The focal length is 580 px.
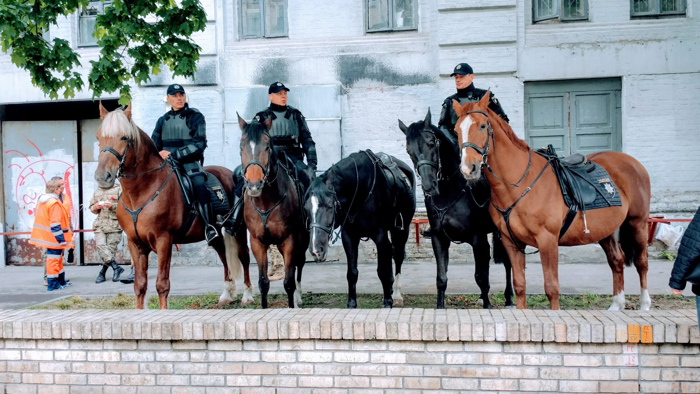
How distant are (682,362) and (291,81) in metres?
9.41

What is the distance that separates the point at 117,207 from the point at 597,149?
886 centimetres

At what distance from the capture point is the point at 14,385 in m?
3.88

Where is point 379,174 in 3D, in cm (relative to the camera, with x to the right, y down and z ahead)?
(34, -26, 673)

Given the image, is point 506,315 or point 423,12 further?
point 423,12

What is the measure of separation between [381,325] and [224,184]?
487 centimetres

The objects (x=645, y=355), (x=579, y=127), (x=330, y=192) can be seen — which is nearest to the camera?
(x=645, y=355)

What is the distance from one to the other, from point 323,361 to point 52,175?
10992 millimetres

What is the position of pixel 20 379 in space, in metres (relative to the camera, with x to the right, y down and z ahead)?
(-2.22, 1.22, 3.88)

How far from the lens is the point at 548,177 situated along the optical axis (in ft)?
18.8

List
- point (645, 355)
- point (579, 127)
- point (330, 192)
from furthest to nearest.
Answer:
point (579, 127) → point (330, 192) → point (645, 355)

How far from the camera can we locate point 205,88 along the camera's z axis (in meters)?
11.7

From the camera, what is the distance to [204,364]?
12.1ft

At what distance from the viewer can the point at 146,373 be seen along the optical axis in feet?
12.2

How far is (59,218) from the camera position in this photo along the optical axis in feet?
32.4

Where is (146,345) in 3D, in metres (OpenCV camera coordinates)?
(-1.32, 0.96, 3.74)

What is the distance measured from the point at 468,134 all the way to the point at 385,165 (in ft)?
6.15

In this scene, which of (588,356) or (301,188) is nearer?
(588,356)

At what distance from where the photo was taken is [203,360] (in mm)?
3686

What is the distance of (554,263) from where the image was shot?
5496mm

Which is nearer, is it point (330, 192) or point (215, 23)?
point (330, 192)

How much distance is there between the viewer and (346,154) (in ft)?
38.1

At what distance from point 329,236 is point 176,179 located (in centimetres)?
223
